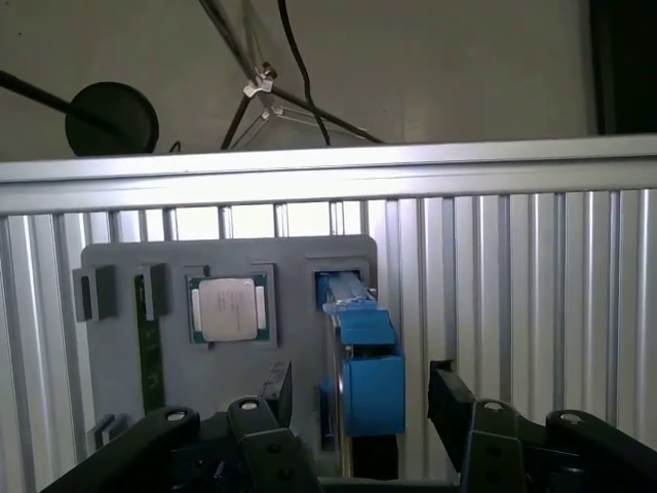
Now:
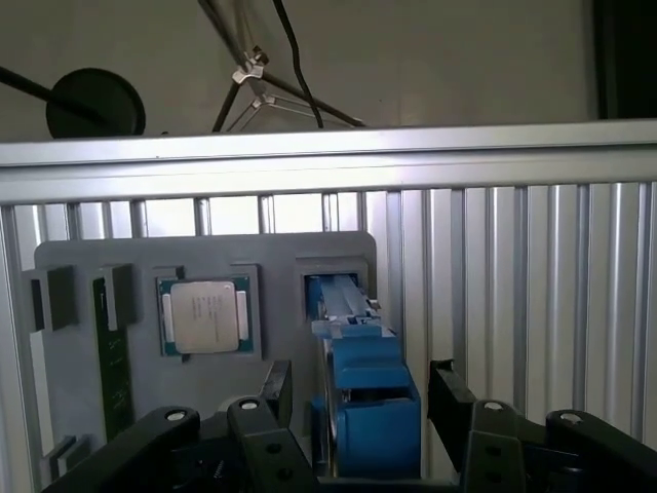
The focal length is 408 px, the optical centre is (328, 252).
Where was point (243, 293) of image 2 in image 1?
[261, 288]
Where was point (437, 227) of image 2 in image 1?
[431, 231]
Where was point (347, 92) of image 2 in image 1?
[352, 103]
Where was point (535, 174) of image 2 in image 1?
[521, 184]
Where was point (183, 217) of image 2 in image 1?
[208, 222]
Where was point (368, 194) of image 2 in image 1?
[369, 202]
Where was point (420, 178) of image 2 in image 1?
[416, 188]
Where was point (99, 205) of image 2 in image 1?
[135, 213]
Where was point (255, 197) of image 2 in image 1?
[270, 205]
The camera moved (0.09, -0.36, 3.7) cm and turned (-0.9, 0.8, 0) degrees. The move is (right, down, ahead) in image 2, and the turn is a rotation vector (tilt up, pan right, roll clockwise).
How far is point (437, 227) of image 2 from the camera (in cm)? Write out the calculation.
Match in image 1: (431, 231)
Lens distortion: small
Corrected for the turn = (431, 231) rotated by (0.9, -0.8, 0) degrees = (425, 225)
Parallax in x = 425 − 437 = -12 px
Pixels from centre = 425 − 328 = 97 px
Depth = (focal length × move right − pixels from centre × move ahead) ÷ parallax = (408 × 0.09 − 97 × 3.7) ÷ (-12) = (36.72 − 358.9) ÷ (-12) = -322.18 ÷ (-12) = 26.8 cm
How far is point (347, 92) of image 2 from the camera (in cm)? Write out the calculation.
Match in image 1: (352, 103)
Lens distortion: small
Corrected for the turn = (352, 103) rotated by (0.9, -0.8, 0) degrees = (346, 96)
Parallax in y = 96 − 92 = 4 px, too small to triangulate
Depth by eye ≈ 107.5 cm
